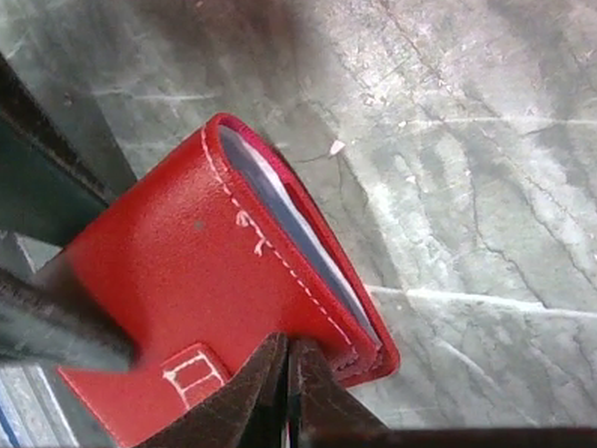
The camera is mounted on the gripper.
Compute the norm of the vector from pixel 257,230 to pixel 498,206. [meters] Approx. 0.055 m.
Measure how much further back pixel 45,402 is relative to pixel 257,230. [meters] Approx. 0.141 m.
Going by depth from the camera, is pixel 439,314 the nearer one relative to pixel 87,313? Write 1 for yes and 0 for no. 1
Estimate the distance that separates pixel 324,115 and pixel 330,239. [meters] Approx. 0.031 m.
What's the camera depth reading for pixel 324,115? [meters] Approx. 0.148 m.
How far back from the lens is pixel 498,206? [meters] Approx. 0.128 m.
